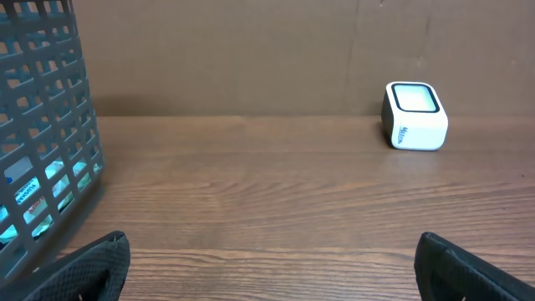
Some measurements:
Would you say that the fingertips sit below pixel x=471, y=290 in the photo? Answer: no
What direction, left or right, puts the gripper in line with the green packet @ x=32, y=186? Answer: left
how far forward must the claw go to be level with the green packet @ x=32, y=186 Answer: about 138 millimeters
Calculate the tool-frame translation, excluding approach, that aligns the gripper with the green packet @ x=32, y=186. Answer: 219 millimeters left, 67 millimeters down
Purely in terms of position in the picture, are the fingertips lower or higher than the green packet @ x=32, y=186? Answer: lower
